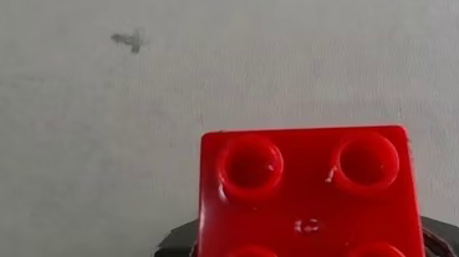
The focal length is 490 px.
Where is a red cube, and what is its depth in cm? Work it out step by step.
Pixel: (307, 235)
Endpoints: (198, 241), (422, 233)
Apparent size = √((422 - 198)² + (241 - 233)²) = 224 px
Real size ≈ 3.2 cm
Depth = focal length × real size / apparent size = 490 × 3.2 / 224 = 7.0 cm
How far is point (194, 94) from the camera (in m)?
0.117
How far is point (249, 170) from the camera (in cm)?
7.4
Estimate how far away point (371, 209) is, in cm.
7.1
